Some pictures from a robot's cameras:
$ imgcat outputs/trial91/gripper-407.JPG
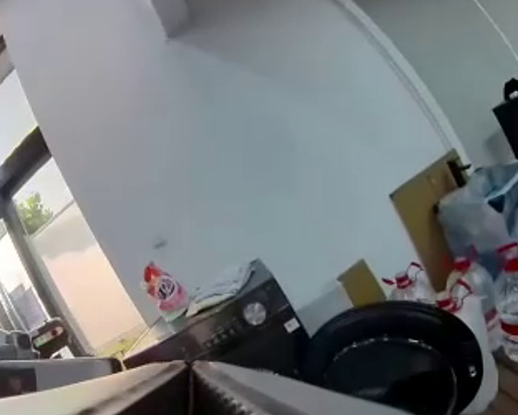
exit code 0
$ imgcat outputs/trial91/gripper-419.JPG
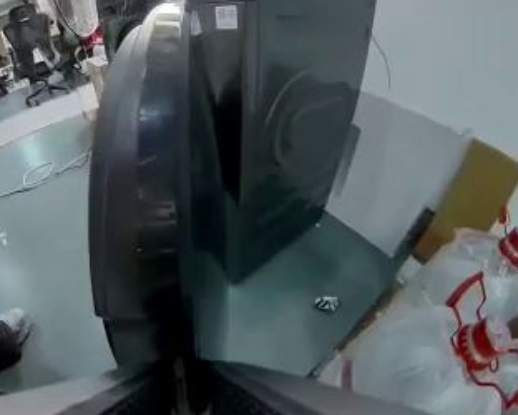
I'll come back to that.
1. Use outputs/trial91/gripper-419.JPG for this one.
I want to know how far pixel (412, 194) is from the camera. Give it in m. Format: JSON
{"estimate_m": 0.77}
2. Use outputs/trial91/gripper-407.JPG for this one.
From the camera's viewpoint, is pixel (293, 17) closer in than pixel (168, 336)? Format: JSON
{"estimate": false}
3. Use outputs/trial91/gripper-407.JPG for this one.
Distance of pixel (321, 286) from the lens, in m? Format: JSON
{"estimate_m": 1.46}
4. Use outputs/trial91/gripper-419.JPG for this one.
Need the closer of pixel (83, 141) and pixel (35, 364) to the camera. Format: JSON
{"estimate": "pixel (35, 364)"}
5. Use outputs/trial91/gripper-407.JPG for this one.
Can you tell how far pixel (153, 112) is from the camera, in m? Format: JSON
{"estimate_m": 1.47}
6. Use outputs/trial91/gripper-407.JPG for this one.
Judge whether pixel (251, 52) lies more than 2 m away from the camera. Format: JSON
{"estimate": false}
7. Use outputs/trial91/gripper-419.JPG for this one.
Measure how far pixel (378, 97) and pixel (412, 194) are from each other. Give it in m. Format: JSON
{"estimate_m": 0.31}
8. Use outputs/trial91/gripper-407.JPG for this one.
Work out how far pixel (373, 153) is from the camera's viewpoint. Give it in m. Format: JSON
{"estimate_m": 1.54}
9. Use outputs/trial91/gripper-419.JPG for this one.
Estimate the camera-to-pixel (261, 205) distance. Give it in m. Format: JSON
{"estimate_m": 0.59}
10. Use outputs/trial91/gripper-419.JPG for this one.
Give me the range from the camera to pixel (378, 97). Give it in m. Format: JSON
{"estimate_m": 0.72}
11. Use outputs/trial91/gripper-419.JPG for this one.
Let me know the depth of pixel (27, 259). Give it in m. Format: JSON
{"estimate_m": 0.71}
